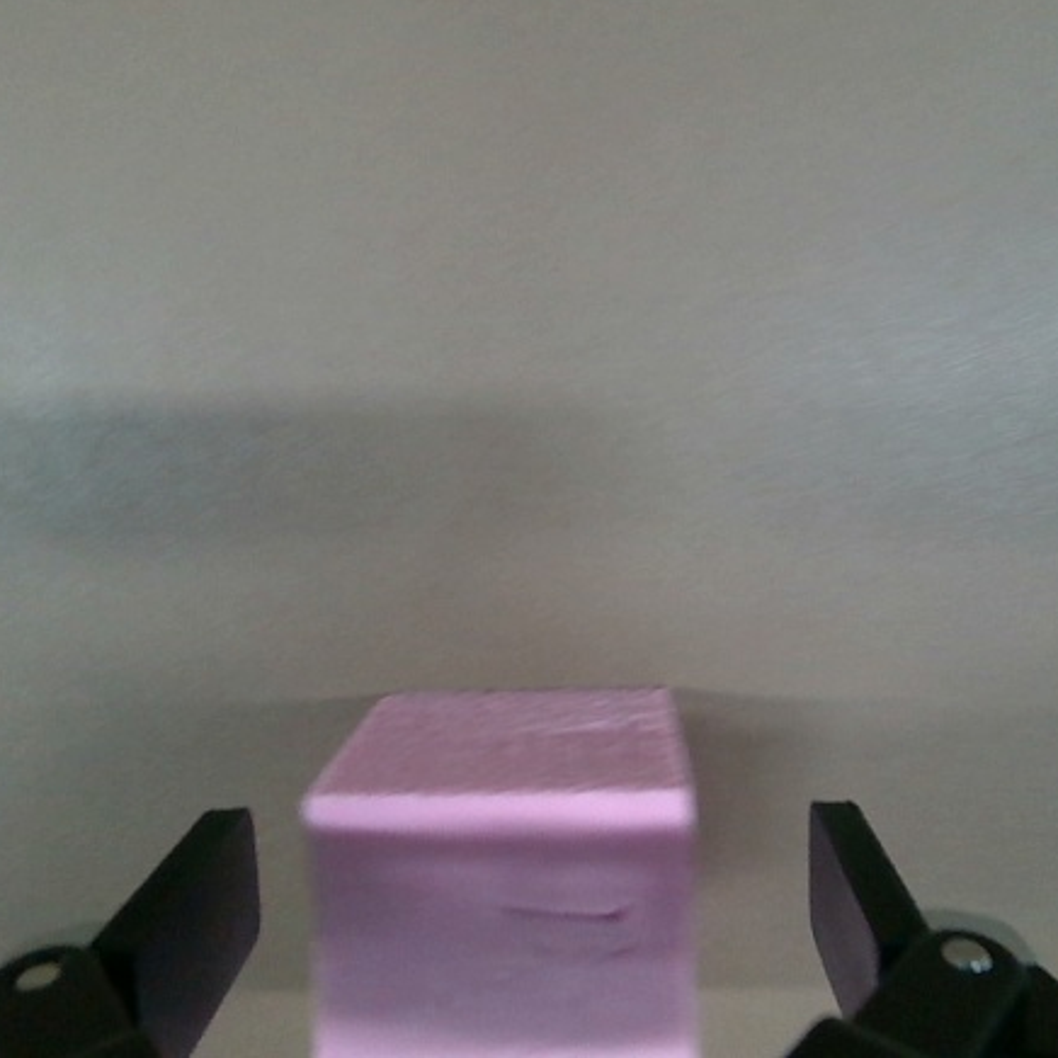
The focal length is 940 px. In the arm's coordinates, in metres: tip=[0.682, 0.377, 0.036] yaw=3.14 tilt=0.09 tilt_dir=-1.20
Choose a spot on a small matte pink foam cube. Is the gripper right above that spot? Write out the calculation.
Small matte pink foam cube: at (501, 833)
Going straight down, the gripper lands at: (533, 821)
Offset right in the image ≈ -0.003 m
Offset up in the image ≈ 0.007 m
Image right, in the arm's axes = (cos(yaw), sin(yaw)) = (cos(3.14), sin(3.14)) = (-1.000, 0.002)
Image up, in the arm's axes = (-sin(yaw), cos(yaw)) = (-0.002, -1.000)
Move = offset right × image right + offset up × image up = -0.003 × (-1.000, 0.002) + 0.007 × (-0.002, -1.000) = (0.003, -0.007) m
Target = tip + move = (0.682, 0.377) + (0.003, -0.007) = (0.685, 0.370) m
Distance to move = √(0.003² + (-0.007)²) = 0.008 m
Lined up (within 0.02 m)? 0.008 < 0.02, so yes
